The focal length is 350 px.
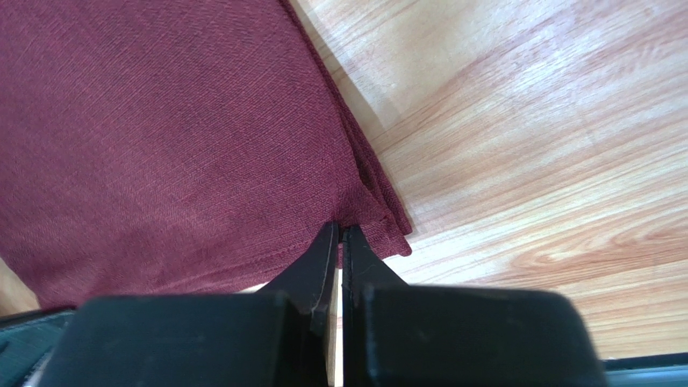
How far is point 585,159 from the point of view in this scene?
124mm

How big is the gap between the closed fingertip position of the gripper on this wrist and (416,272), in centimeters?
5.2

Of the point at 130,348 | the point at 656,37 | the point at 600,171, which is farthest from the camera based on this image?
the point at 600,171

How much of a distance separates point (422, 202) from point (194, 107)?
4.21 inches

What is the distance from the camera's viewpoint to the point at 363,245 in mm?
116

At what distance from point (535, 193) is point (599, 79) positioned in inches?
1.79

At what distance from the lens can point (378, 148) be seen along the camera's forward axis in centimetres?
14.2

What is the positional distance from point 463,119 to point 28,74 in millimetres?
197

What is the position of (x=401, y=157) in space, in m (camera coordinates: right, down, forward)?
(0.025, -0.014, 0.142)

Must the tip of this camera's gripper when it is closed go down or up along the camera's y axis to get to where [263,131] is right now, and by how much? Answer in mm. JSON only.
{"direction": "up", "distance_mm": 43}

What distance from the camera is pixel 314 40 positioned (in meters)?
0.125

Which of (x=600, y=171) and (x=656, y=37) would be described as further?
(x=600, y=171)

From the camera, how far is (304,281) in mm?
86

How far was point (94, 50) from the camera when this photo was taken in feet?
0.482

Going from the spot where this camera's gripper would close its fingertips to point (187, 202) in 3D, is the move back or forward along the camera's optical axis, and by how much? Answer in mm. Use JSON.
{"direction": "forward", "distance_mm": 27}

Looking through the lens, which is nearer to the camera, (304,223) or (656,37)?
(656,37)

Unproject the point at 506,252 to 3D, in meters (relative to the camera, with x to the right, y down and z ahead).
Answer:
(0.074, 0.027, 0.154)

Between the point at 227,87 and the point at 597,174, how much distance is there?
0.479ft

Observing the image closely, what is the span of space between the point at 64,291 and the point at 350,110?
25.1 centimetres

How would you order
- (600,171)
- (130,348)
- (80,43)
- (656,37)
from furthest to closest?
(80,43)
(600,171)
(656,37)
(130,348)

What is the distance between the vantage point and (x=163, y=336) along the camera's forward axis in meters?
0.032

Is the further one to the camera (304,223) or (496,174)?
(304,223)

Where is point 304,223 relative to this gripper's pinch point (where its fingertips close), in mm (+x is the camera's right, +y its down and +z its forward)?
(-16, -2, 14)

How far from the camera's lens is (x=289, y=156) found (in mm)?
150

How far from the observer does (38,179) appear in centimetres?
19.8

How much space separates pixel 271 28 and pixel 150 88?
64mm

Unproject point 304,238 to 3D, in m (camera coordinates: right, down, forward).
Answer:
(-0.017, 0.022, 0.167)
